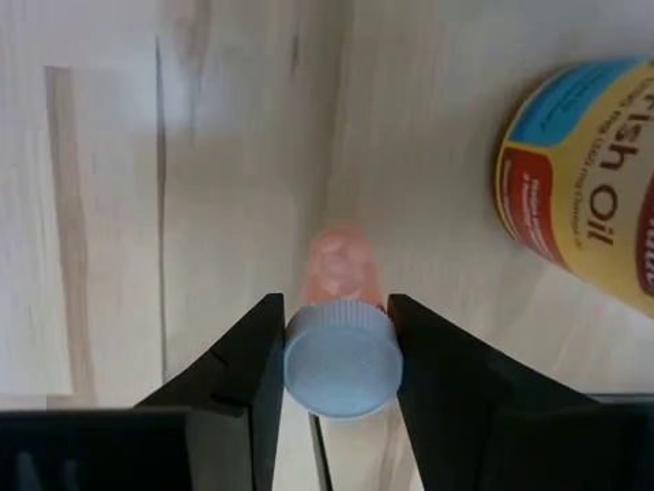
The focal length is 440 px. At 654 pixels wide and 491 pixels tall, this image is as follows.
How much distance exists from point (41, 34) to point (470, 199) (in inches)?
7.03

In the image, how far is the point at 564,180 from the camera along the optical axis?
129 millimetres

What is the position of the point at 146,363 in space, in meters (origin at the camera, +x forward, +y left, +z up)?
(0.216, 0.090, -0.058)

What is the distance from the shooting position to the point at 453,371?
0.235ft

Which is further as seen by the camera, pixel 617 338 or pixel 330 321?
pixel 617 338

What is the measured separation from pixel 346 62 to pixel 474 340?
0.355 feet

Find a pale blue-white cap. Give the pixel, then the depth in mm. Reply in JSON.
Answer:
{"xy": [344, 362], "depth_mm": 93}

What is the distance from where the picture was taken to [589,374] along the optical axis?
0.20 metres

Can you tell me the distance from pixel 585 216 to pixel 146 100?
164mm

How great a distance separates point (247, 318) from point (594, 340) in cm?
17.4

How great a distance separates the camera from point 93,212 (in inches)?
7.52

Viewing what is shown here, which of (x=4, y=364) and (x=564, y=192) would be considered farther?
(x=4, y=364)

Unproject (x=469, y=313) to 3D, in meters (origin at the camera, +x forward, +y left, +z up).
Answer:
(0.186, -0.058, -0.028)

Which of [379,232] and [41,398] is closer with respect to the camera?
[379,232]

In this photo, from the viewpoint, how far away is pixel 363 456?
25.7cm

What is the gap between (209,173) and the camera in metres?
0.20

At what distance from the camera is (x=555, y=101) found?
0.14 m

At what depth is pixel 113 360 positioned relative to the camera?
213mm
